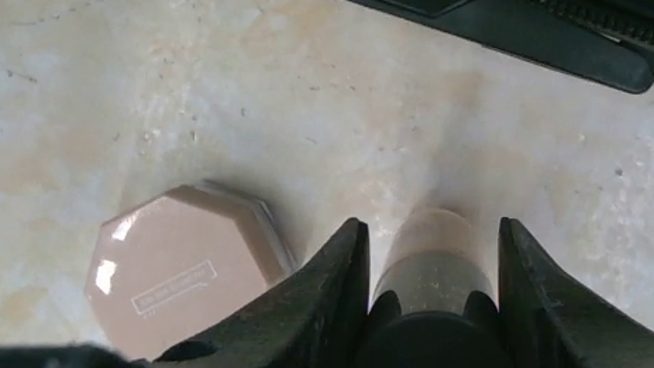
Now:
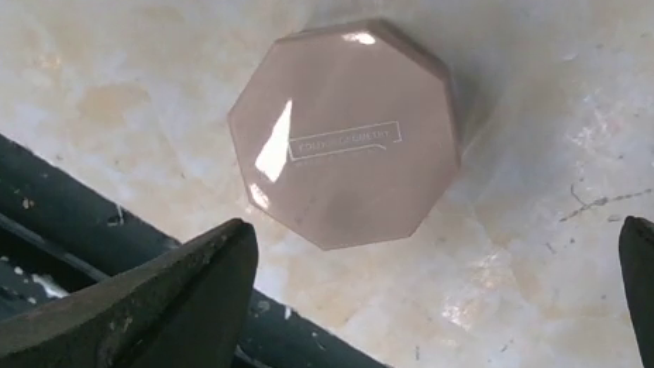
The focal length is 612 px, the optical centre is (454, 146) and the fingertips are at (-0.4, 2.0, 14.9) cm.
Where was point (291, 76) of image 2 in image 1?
[114, 250]
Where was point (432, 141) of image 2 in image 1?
[241, 270]
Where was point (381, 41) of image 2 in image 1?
[179, 202]
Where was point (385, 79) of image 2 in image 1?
[186, 232]
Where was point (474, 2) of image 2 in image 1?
[270, 144]
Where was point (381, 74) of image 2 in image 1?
[181, 228]
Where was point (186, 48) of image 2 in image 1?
[66, 245]
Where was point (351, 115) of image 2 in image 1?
[169, 267]
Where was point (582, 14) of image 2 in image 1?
[358, 128]
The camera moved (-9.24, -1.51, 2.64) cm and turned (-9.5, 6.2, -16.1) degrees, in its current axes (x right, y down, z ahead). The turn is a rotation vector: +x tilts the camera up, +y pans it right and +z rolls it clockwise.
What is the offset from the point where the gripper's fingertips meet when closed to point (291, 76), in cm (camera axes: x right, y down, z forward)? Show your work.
In image 1: (114, 250)
Lens distortion: small
With the camera's turn undone = (114, 250) rotated by (9.5, -6.2, 16.1) degrees = (20, 38)
Parallax in x = 20 - 291 = -271 px
Pixels from centre = 20 - 454 = -434 px
Depth = (focal length * move right - pixels from centre * move ahead) / parallax = (612 * (-9.24) - (-434) * 2.64) / (-271) = (-5654.88 - (-1145.76)) / (-271) = -4509.12 / (-271) = 16.6 cm
Right of the camera = (x - centre x) * depth / focal length = (291 - 454) * 16.6 / 612 = -4.4 cm
Down from the camera = (y - centre y) * depth / focal length = (76 - 146) * 16.6 / 612 = -1.9 cm
Offset = (right, down, depth) - fingertips = (-4.4, -1.9, 16.6) - (-0.4, 2.0, 14.9) = (-4.0, -3.9, 1.7) cm
Would closing now pinch that exact spot? no
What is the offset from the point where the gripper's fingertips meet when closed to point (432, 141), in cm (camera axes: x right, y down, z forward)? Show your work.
In image 1: (241, 270)
Lens distortion: small
With the camera's turn undone = (241, 270) rotated by (9.5, -6.2, 16.1) degrees = (154, 96)
Parallax in x = 154 - 432 = -278 px
Pixels from centre = 154 - 454 = -300 px
Depth = (focal length * move right - pixels from centre * move ahead) / parallax = (612 * (-9.24) - (-300) * 2.64) / (-278) = (-5654.88 - (-792)) / (-278) = -4862.88 / (-278) = 17.5 cm
Right of the camera = (x - centre x) * depth / focal length = (432 - 454) * 17.5 / 612 = -0.6 cm
Down from the camera = (y - centre y) * depth / focal length = (141 - 146) * 17.5 / 612 = -0.1 cm
Offset = (right, down, depth) - fingertips = (-0.6, -0.1, 17.5) - (-0.4, 2.0, 14.9) = (-0.2, -2.1, 2.6) cm
Would closing now pinch that exact spot? no
